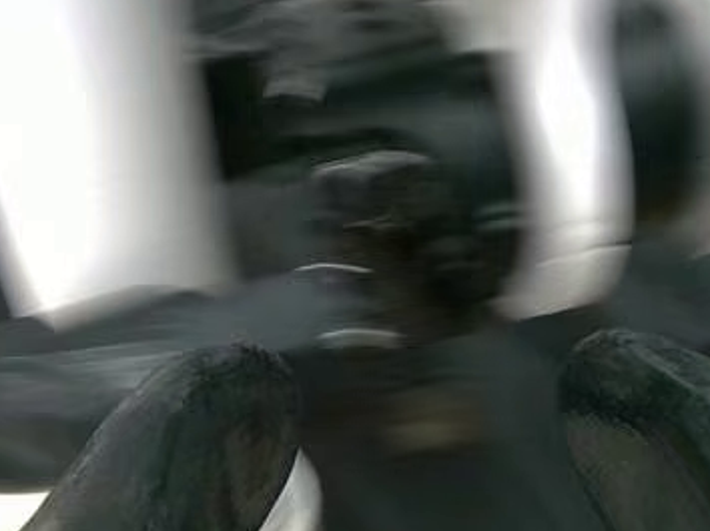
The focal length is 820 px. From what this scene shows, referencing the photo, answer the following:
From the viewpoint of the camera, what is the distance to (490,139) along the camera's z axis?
0.132m

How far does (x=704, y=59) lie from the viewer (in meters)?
0.137

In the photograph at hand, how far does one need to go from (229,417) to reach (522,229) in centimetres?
7.1

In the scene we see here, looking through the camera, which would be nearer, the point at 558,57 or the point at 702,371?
the point at 702,371

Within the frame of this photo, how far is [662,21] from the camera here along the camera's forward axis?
140 millimetres

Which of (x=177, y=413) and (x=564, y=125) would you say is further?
(x=564, y=125)

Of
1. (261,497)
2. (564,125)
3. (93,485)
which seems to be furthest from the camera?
(564,125)

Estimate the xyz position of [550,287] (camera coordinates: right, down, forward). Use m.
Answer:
(0.033, 0.004, 0.137)

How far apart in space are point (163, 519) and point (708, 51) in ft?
0.384

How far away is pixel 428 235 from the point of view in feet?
0.442

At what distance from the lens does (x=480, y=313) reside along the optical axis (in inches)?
5.54

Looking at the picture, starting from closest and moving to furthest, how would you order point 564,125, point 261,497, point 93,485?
1. point 93,485
2. point 261,497
3. point 564,125

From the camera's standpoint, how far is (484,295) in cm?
13.9

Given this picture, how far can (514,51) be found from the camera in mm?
128

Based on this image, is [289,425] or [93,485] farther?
[289,425]

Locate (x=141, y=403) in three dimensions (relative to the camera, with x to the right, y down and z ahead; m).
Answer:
(-0.020, 0.013, 0.075)

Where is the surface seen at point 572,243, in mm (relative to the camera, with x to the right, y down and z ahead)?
(36, -3, 134)

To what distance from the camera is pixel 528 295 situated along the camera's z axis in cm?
13.9

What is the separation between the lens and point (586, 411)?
0.092m
